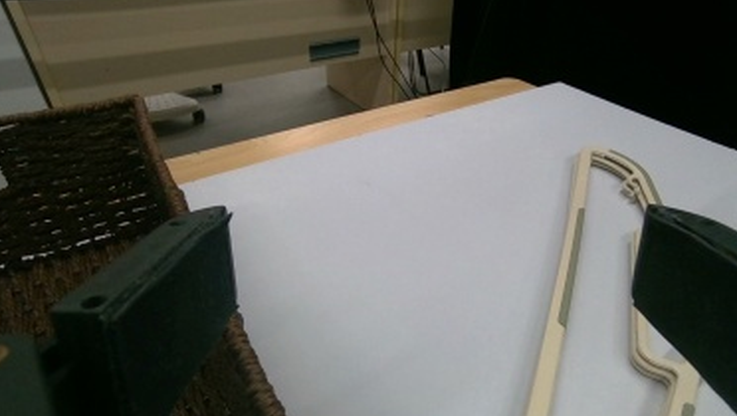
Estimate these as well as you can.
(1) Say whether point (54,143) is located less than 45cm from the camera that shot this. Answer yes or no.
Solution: Yes.
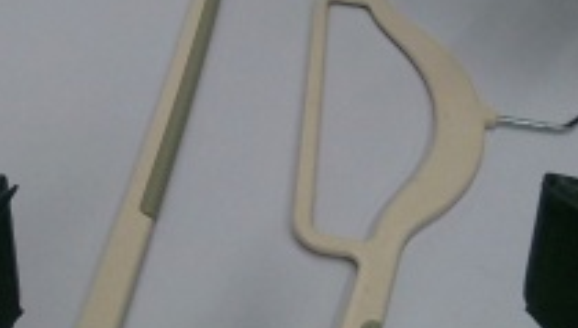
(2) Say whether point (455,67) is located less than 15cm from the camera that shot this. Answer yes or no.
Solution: No.
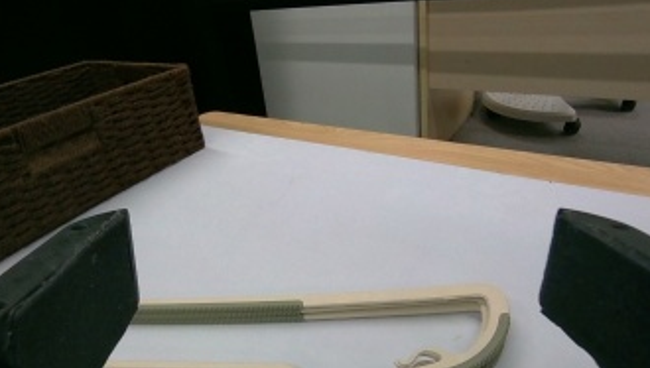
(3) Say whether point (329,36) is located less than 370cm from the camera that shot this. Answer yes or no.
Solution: Yes.
